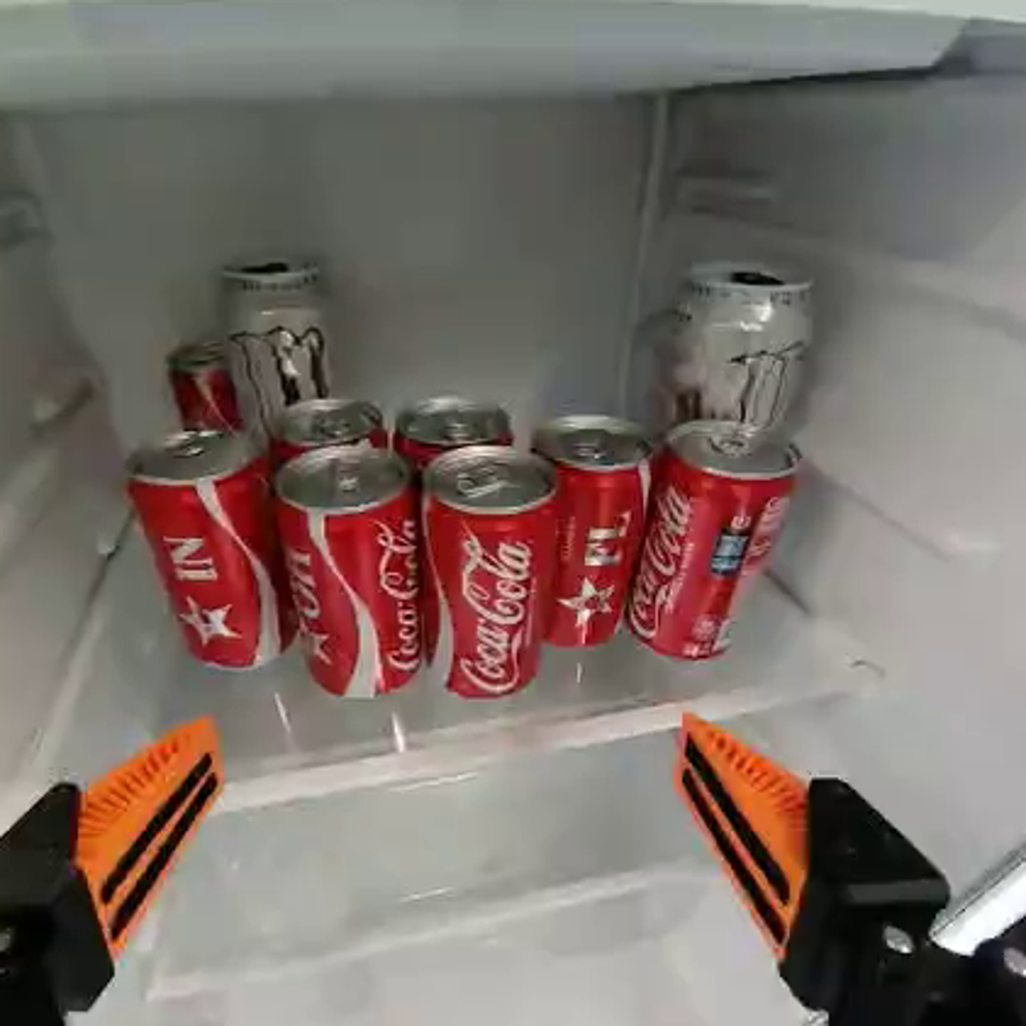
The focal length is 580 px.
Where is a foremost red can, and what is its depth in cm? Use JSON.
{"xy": [491, 578], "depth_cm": 22.5}
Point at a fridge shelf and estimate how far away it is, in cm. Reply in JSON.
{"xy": [447, 751], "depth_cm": 25.3}
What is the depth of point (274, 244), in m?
0.351
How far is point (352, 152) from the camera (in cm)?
33.5
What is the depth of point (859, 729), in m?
0.301
